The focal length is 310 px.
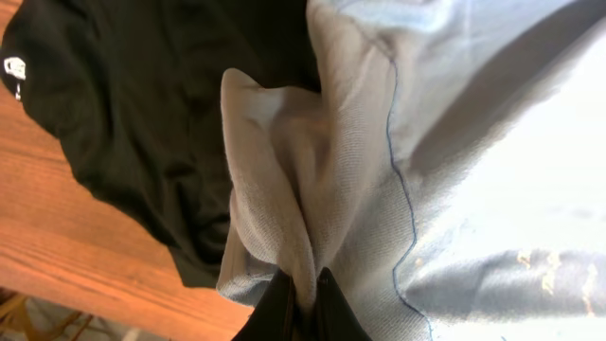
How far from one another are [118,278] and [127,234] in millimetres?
87

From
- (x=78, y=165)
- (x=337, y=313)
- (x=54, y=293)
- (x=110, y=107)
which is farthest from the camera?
(x=54, y=293)

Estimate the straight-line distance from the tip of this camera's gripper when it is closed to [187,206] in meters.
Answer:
0.217

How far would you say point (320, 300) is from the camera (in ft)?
0.228

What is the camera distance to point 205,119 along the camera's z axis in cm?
24.7

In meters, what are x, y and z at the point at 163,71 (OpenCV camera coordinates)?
(-0.110, -0.078, 0.239)

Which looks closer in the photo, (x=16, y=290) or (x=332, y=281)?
(x=332, y=281)

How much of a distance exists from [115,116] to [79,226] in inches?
7.26

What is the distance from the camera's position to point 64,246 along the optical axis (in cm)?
38.5

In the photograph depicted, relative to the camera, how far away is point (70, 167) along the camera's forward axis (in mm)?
320

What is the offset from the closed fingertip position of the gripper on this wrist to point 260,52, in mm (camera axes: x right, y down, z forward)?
(-30, -118, 123)

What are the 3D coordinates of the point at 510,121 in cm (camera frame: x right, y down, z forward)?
(12.9, -3.1, 19.1)

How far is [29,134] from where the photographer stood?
307 mm

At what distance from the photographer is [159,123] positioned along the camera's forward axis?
0.258 m

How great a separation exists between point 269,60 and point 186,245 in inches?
7.14

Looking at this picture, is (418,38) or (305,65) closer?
(418,38)

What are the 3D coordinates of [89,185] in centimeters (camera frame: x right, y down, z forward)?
(-21.1, 1.4, 29.9)

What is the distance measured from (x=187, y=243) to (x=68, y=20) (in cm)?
20.0

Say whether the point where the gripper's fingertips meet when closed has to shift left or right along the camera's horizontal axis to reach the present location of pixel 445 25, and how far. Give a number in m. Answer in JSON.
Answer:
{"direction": "right", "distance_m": 0.092}

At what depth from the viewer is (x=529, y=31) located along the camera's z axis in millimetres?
192

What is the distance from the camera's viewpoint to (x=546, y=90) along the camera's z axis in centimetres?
19.0

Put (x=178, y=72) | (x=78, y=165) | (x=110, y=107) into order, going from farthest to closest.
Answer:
1. (x=78, y=165)
2. (x=110, y=107)
3. (x=178, y=72)

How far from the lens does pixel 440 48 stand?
199 millimetres

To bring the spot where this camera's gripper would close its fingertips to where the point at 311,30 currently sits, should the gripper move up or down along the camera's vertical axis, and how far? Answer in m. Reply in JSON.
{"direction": "up", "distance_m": 0.127}

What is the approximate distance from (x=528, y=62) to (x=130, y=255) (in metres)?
0.433

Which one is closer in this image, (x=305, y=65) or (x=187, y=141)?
(x=305, y=65)

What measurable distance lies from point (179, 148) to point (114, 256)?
215mm
